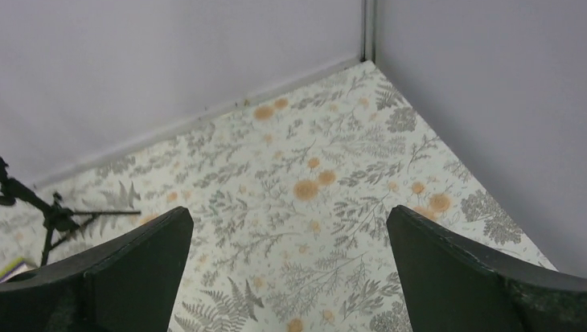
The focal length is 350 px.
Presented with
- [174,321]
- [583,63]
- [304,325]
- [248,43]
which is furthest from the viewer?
[248,43]

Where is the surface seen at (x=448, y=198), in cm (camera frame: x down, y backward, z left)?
(4.9, -52.1, -23.2)

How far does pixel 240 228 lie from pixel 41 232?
0.363 m

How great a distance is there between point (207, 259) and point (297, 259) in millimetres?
138

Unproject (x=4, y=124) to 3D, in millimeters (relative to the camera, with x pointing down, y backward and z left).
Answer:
(-71, -579, 488)

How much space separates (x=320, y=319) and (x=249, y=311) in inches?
3.81

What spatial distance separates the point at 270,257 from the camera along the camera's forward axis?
510 mm

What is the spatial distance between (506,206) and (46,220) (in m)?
0.694

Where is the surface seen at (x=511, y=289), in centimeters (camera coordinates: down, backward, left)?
(2.4, -6.8, -4.3)

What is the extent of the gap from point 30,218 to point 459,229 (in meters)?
0.728

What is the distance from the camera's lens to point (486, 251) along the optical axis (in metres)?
0.094

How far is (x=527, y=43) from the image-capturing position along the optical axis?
1.281ft

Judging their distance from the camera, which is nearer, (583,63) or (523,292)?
(523,292)

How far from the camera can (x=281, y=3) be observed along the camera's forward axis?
23.94 inches

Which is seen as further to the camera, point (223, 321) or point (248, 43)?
point (248, 43)

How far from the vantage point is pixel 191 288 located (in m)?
0.500

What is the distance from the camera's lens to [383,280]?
0.466 m

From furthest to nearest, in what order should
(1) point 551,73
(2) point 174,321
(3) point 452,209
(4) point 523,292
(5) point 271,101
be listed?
1. (5) point 271,101
2. (3) point 452,209
3. (2) point 174,321
4. (1) point 551,73
5. (4) point 523,292

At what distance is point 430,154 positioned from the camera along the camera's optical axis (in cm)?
57.1

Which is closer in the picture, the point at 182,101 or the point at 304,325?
the point at 304,325

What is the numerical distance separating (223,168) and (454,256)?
1.827 feet

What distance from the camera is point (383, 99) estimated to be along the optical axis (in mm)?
661

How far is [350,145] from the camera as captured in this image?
0.607m
